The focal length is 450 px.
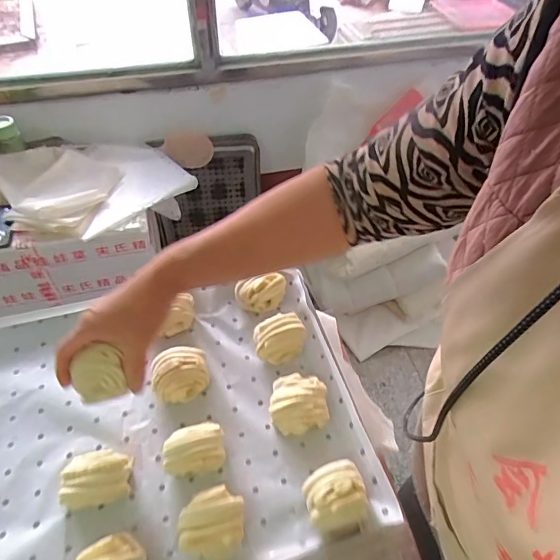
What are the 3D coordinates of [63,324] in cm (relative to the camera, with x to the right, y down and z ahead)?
(-30.6, 6.3, 62.8)

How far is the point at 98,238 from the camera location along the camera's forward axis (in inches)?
45.28

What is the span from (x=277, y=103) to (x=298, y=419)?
1.23 m

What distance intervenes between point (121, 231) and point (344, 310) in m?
0.81

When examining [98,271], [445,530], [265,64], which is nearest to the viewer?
[445,530]

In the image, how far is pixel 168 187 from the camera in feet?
4.30

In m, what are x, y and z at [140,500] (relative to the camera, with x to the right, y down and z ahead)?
(-0.157, 0.248, 0.500)

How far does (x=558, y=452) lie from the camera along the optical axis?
0.657 feet

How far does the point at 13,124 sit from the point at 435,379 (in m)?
1.25

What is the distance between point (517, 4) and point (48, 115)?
1871 mm

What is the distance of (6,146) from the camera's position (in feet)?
4.06

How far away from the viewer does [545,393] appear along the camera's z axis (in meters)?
0.21

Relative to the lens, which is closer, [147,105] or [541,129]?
[541,129]

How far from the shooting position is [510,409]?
0.762 ft

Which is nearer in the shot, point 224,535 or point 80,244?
point 224,535

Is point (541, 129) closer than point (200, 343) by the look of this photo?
Yes

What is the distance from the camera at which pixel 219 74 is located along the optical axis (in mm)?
1394

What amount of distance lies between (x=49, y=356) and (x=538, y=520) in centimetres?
58.7

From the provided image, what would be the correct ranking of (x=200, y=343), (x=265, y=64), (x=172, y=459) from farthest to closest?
(x=265, y=64)
(x=200, y=343)
(x=172, y=459)

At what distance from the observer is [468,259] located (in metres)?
0.26

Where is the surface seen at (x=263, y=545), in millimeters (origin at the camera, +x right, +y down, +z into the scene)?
(-18, 277, 466)

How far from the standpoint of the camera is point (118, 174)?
1392 millimetres

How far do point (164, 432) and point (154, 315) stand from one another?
7.00 inches
